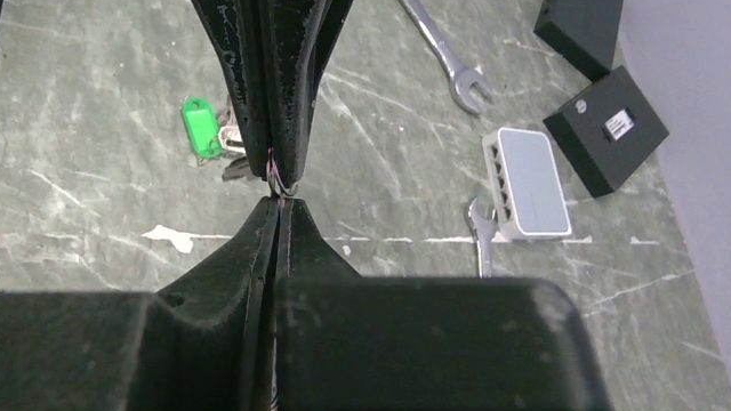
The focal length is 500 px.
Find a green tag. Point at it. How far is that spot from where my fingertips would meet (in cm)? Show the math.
Where the fingertips would meet: pixel (284, 210), depth ≈ 14.9 cm
Green tag: pixel (199, 115), depth ≈ 36.6 cm
Ahead = object depth − fingertip depth = 36.6 − 14.9 = 21.7 cm
Right of the fingertips ≈ -7.1 cm
Down from the fingertips ≈ -4.3 cm
Straight-line distance = √(ahead² + right² + down²) = √(21.7² + (-7.1)² + (-4.3)²) = 23.2 cm
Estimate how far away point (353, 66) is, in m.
0.450
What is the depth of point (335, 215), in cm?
39.0
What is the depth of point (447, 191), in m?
0.445
